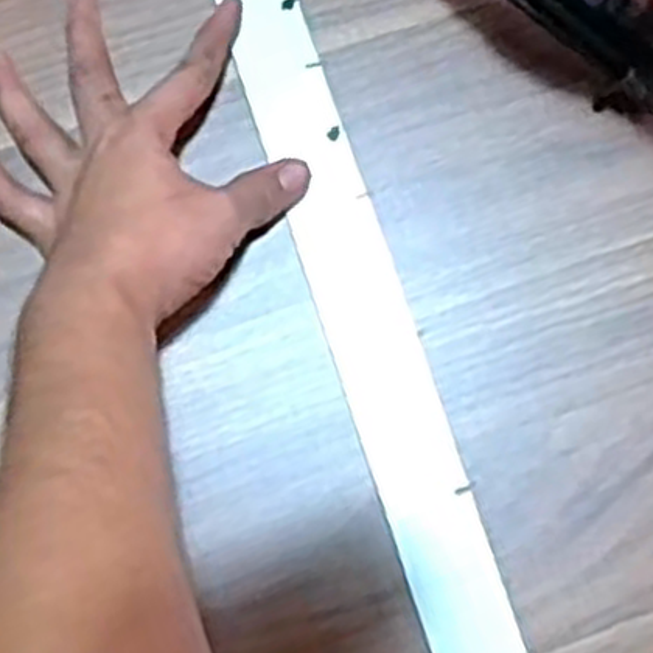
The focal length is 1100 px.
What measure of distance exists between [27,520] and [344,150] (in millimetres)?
280

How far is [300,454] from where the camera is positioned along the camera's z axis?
0.534 meters

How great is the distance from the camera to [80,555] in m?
0.321

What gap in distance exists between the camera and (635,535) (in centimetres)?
53.7

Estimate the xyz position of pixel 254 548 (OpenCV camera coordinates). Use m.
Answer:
(-0.034, 0.100, 0.527)

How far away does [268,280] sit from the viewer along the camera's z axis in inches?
21.39

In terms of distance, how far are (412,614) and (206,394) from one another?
0.137m

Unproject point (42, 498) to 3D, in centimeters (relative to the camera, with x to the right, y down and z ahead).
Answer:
(-8.5, 5.0, 33.9)

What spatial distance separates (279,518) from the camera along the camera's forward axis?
530 mm

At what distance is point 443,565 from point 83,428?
0.727ft

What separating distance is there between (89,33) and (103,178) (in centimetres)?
10.8

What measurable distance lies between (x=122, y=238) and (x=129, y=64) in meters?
0.146

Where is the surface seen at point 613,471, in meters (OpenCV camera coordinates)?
(0.136, 0.067, 0.538)

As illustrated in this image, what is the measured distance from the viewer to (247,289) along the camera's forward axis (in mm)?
542

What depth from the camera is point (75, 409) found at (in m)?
0.375

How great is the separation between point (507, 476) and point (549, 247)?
0.114m

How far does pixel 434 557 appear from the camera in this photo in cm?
52.7

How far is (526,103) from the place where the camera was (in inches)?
22.04
